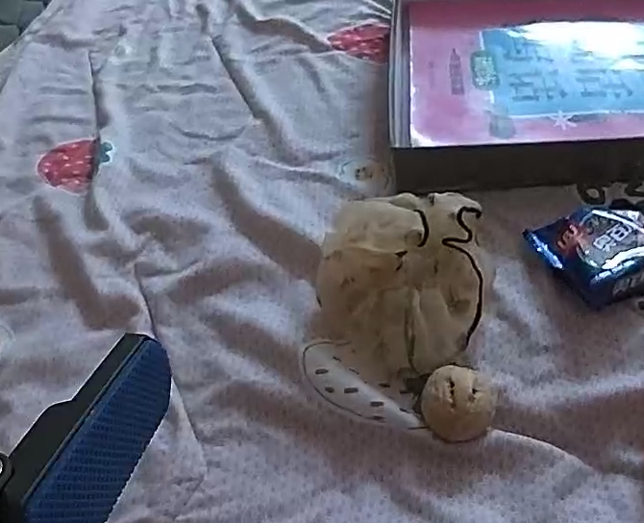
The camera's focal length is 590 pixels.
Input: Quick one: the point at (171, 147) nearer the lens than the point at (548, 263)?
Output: no
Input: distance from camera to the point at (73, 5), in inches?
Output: Maybe 21.6 inches.
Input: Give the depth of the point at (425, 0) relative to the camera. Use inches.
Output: That's 18.9 inches.
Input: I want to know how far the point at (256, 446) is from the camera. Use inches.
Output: Looks like 10.4 inches.
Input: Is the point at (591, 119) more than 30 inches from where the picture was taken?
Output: no
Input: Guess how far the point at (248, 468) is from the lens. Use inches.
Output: The point at (248, 468) sits about 10.1 inches away.
